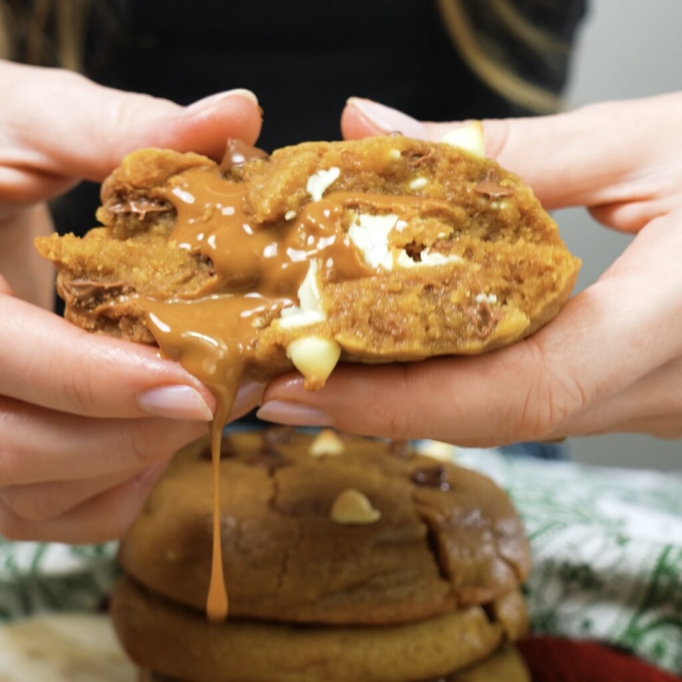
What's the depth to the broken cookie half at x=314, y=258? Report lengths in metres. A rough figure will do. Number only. 0.20
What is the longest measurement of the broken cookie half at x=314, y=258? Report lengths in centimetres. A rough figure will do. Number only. 9
